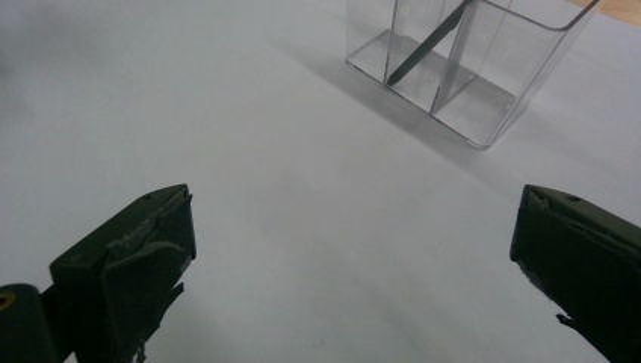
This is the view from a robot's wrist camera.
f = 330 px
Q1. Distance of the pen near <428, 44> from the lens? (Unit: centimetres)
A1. Around 18.8 centimetres

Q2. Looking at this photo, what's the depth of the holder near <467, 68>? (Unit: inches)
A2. Around 7.0 inches

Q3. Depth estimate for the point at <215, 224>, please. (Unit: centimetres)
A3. Around 19.5 centimetres

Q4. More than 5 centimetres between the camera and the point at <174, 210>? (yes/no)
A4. Yes

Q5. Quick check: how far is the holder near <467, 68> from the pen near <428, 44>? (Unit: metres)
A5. Around 0.027 metres

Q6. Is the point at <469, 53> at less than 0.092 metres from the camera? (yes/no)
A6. No

